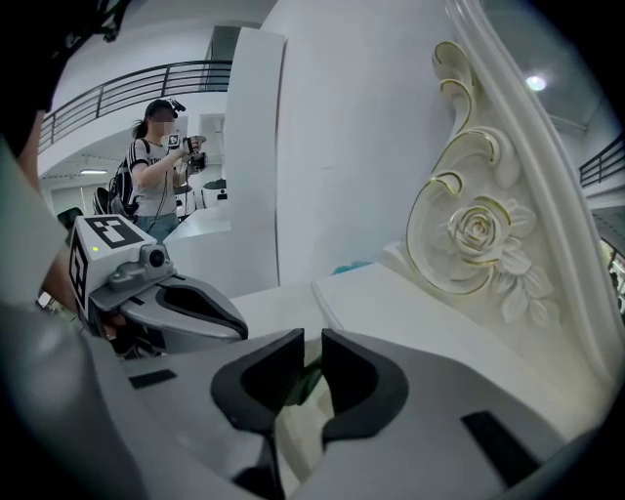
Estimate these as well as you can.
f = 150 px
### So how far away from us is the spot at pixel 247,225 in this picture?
It's about 73.0 centimeters away.

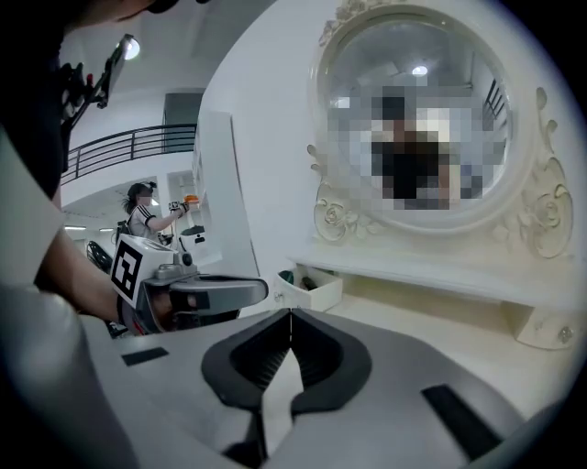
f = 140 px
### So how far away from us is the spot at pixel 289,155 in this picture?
It's about 50.6 centimeters away.

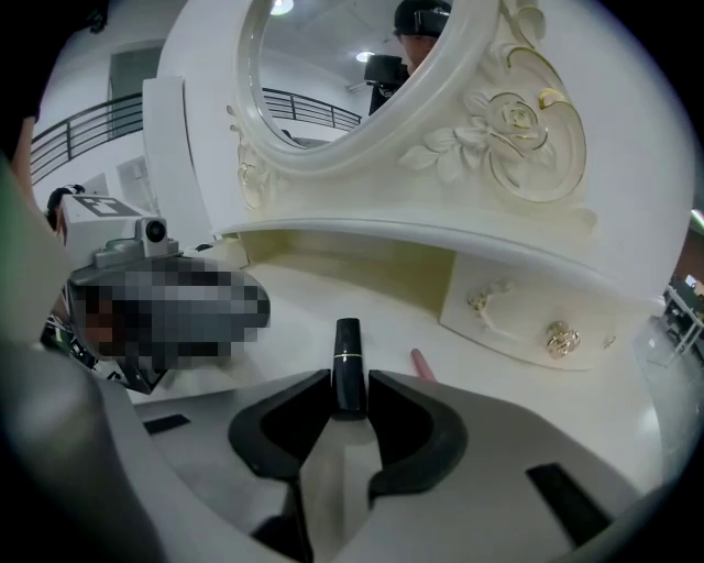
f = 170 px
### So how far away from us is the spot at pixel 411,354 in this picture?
It's about 11.5 centimeters away.

